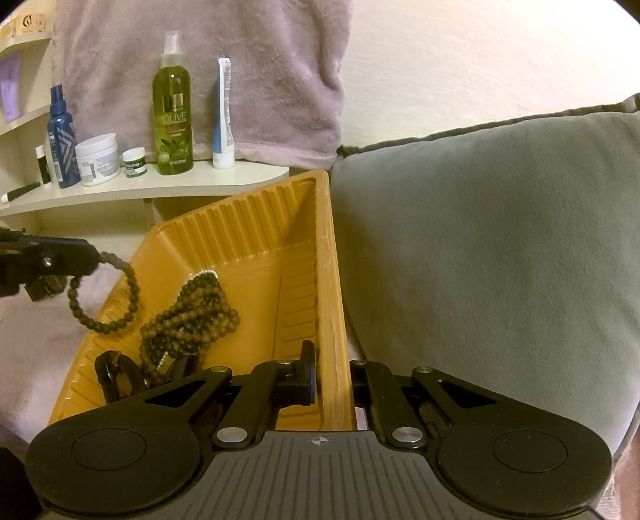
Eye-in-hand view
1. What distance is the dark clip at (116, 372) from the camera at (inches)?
6.0 inches.
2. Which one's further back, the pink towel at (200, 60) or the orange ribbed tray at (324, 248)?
The pink towel.
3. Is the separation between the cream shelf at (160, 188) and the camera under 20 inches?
Yep.
